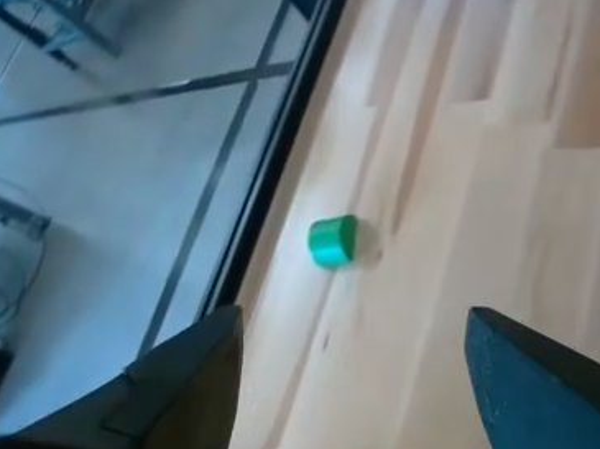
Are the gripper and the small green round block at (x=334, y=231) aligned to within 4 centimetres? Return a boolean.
false
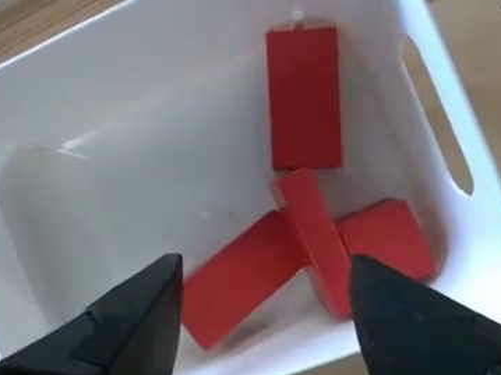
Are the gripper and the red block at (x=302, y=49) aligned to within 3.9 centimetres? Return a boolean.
false
